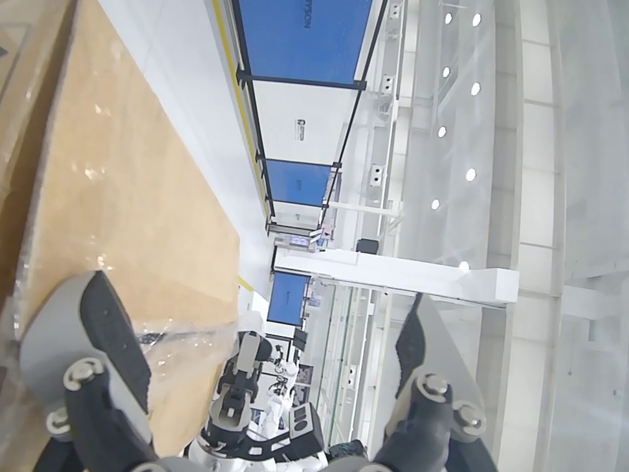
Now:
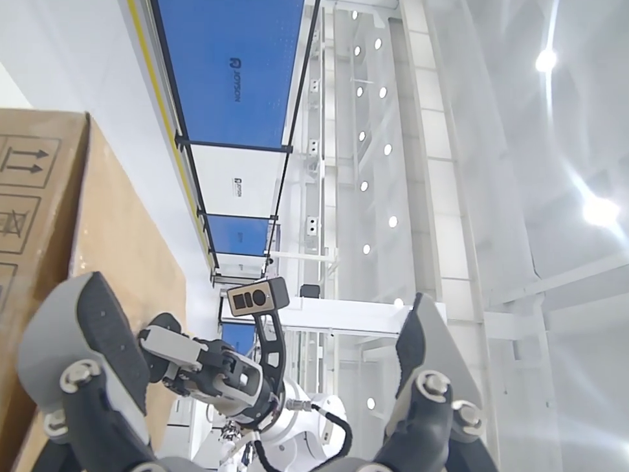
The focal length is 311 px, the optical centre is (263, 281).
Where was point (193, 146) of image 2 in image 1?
[256, 82]
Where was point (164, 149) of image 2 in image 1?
[224, 85]
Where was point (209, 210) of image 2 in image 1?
[268, 154]
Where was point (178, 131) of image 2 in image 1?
[240, 64]
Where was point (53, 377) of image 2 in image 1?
on the gripper
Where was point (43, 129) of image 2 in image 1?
[7, 11]
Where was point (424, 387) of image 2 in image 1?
on the gripper
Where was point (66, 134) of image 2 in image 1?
[39, 15]
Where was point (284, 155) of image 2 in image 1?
[355, 93]
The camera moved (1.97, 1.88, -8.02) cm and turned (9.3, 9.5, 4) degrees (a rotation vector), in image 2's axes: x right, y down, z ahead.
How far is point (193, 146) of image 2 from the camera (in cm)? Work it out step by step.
In image 1: (256, 82)
Lens distortion: small
Without the rotation = (256, 82) rotated by (-9.3, -9.5, -4) degrees = (195, 146)
Shift in x = 195 - 193 = 2 px, too small to triangulate
Depth ≈ 311.6 cm
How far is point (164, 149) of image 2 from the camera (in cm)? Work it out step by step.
In image 1: (224, 85)
Lens distortion: small
Without the rotation = (224, 85) rotated by (-9.3, -9.5, -4) degrees = (164, 149)
Shift in x = 164 - 164 = 0 px, too small to triangulate
Depth ≈ 273.0 cm
